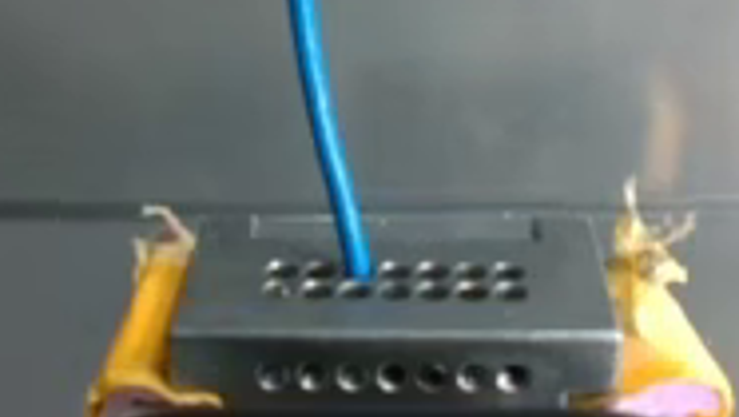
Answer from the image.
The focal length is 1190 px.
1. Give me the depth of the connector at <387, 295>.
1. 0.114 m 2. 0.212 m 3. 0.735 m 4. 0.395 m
1. 0.114 m
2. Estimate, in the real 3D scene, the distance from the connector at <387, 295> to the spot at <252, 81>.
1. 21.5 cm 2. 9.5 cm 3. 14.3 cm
3. 14.3 cm
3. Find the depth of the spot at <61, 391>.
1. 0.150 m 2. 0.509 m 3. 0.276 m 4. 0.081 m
3. 0.276 m
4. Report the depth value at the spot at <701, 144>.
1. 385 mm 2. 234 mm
2. 234 mm
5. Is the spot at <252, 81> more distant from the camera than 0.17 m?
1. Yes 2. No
1. Yes
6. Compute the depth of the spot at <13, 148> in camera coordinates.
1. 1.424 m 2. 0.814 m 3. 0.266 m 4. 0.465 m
3. 0.266 m
